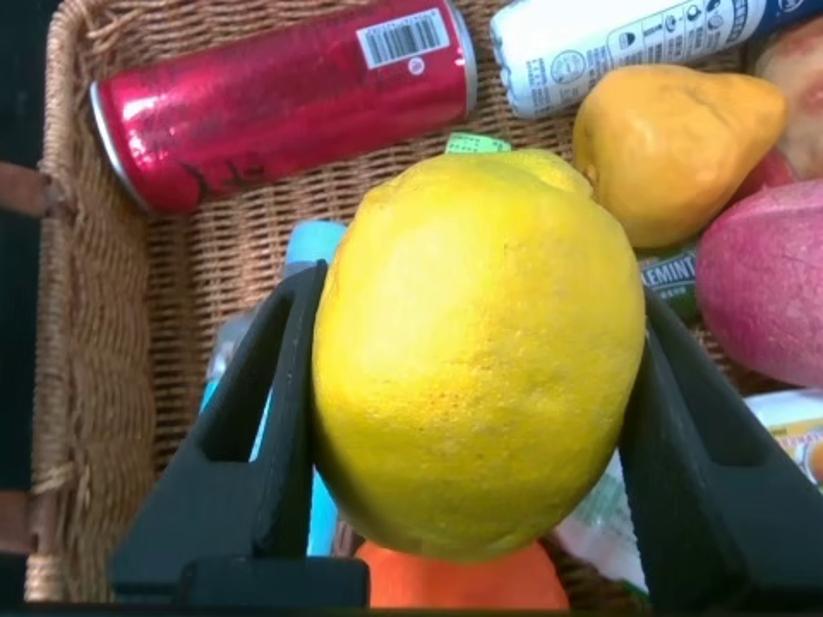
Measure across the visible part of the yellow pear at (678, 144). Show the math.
True size: about 6.6 cm
Edges: (602, 79), (735, 193)
Apparent size = sqrt((735 - 602)^2 + (193 - 79)^2) = 175 px
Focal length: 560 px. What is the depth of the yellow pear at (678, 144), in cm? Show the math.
Distance = focal length * true size / apparent size = 560 * 6.6 / 175 = 21.1 cm
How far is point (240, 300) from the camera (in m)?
0.246
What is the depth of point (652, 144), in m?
0.202
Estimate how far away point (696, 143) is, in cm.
20.0
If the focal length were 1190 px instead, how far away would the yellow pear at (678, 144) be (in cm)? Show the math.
Distance = focal length * true size / apparent size = 1190 * 6.6 / 175 = 44.9 cm
